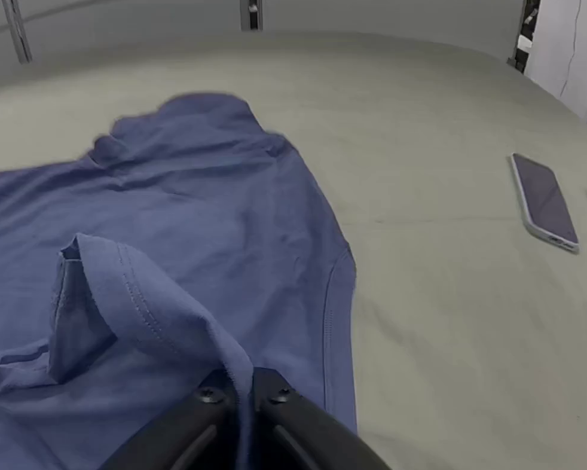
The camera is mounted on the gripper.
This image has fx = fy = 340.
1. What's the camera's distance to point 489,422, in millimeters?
About 178 mm.
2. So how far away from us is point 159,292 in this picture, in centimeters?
Depth: 11.7 cm.
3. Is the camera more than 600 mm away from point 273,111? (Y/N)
N.
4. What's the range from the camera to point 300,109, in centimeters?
It's about 43.4 cm away.
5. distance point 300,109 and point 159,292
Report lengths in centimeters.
Just about 37.4 cm.
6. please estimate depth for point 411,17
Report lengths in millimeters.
1158 mm from the camera.
